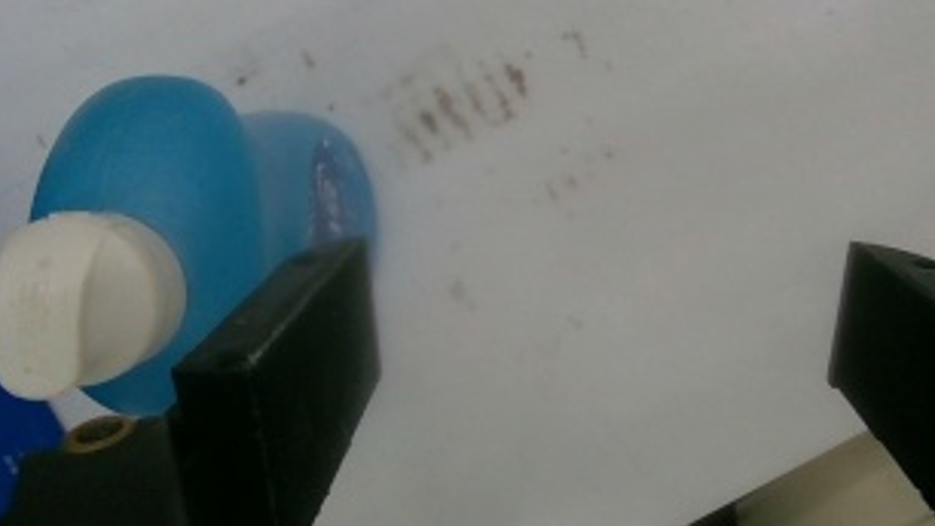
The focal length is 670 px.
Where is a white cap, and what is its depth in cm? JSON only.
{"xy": [84, 295], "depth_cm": 11.8}
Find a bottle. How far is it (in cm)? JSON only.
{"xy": [190, 191], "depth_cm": 14.8}
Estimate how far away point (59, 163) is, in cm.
14.3
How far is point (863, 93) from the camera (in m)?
0.320
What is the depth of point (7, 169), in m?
0.296
